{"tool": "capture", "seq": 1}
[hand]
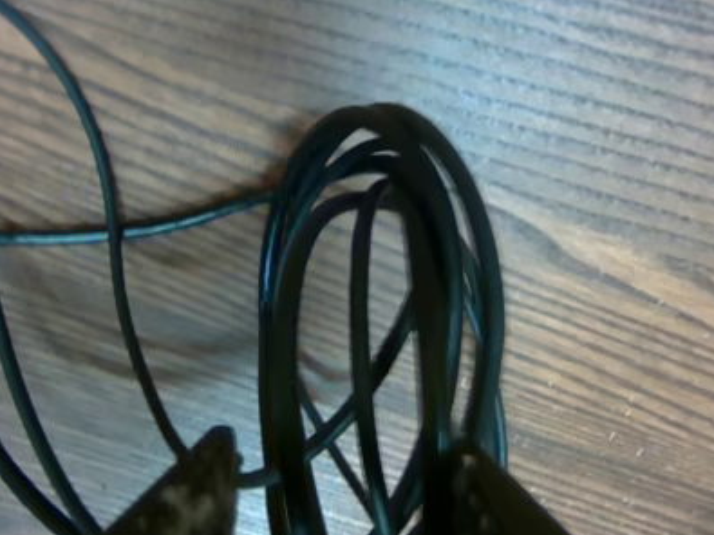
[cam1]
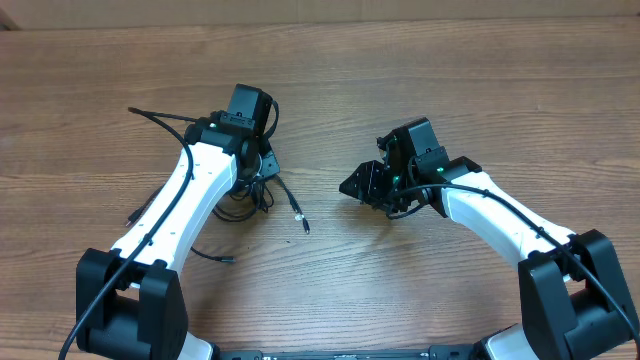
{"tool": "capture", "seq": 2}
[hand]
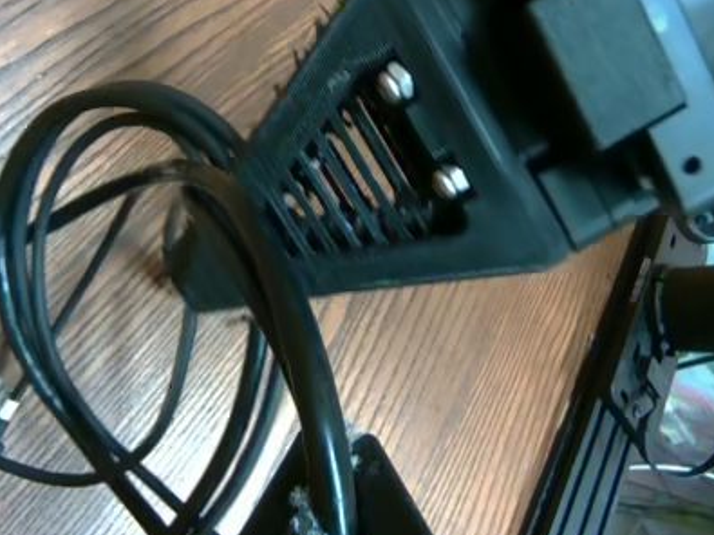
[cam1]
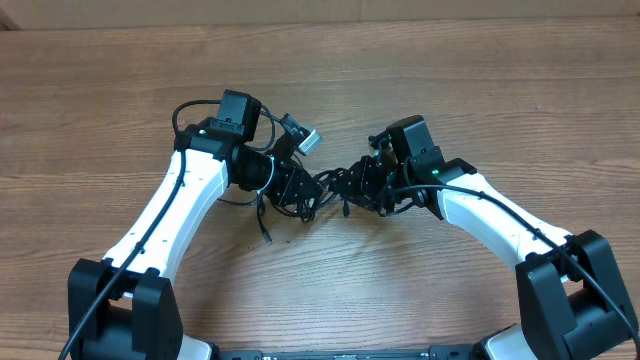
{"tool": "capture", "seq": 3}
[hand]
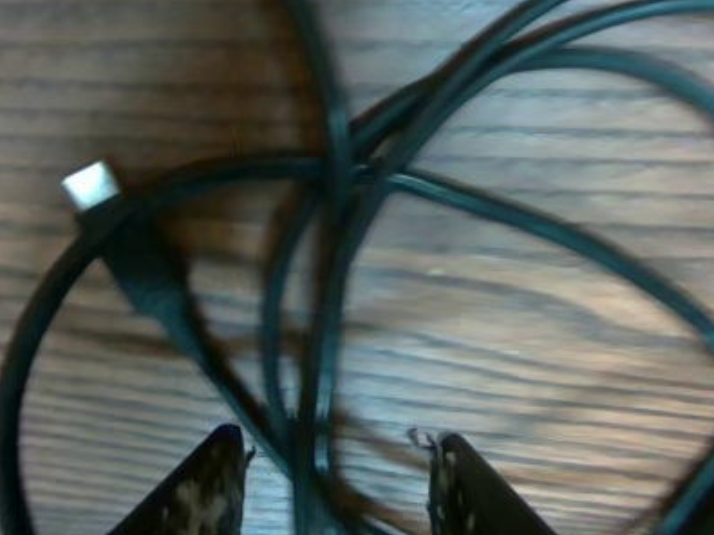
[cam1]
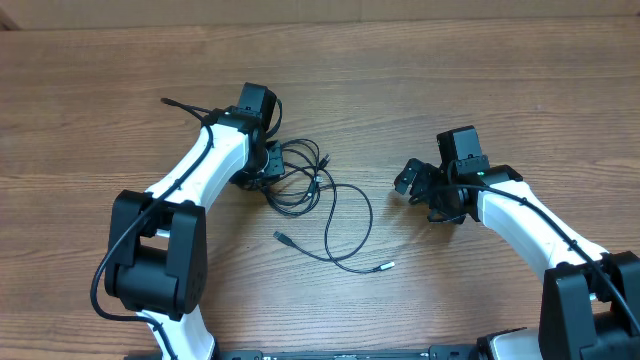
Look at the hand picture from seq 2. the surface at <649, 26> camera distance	9 centimetres
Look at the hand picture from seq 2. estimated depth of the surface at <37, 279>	19 centimetres
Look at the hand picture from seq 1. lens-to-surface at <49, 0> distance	16 centimetres
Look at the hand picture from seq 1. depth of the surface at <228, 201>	18 centimetres
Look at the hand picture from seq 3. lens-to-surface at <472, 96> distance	11 centimetres
